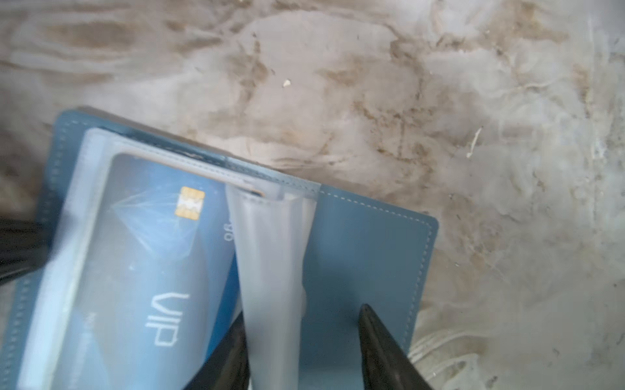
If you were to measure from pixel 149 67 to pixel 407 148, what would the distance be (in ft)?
0.400

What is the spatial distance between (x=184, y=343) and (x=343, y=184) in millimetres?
93

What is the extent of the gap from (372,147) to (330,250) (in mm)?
53

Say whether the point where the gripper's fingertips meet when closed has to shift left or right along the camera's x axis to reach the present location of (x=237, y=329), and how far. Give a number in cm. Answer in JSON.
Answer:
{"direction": "left", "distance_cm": 2.6}

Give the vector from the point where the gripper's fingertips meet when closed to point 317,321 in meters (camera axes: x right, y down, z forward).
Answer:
(0.004, 0.004, 0.005)

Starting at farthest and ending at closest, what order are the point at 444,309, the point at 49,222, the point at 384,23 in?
the point at 444,309
the point at 384,23
the point at 49,222

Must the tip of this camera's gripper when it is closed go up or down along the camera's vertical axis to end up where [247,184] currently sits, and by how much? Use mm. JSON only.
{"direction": "up", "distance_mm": 54}

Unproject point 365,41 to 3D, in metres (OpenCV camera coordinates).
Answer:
(0.028, -0.069, 0.106)

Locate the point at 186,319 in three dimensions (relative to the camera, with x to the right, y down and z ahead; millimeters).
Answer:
(-48, 47, 87)

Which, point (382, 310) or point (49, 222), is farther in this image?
point (382, 310)

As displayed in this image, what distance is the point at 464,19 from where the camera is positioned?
0.118m

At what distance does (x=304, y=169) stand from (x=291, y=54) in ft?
0.160

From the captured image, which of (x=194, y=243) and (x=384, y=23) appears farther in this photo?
(x=384, y=23)

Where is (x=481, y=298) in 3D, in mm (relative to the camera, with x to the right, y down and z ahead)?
(107, 61, 135)

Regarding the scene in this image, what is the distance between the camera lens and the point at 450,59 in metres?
0.118

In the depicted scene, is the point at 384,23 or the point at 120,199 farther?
the point at 384,23

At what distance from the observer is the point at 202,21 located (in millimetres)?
90

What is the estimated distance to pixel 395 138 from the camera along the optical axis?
11.4 cm

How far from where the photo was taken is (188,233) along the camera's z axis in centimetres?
8.5

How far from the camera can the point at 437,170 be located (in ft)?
0.398

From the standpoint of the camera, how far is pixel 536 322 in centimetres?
14.8

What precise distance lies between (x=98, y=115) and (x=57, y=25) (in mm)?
31

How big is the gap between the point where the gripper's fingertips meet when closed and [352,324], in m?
0.024

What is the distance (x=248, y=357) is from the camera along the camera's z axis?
81mm

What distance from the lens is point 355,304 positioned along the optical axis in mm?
105

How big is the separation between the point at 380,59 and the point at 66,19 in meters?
0.128

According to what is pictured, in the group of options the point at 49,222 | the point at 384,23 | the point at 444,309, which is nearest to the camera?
the point at 49,222
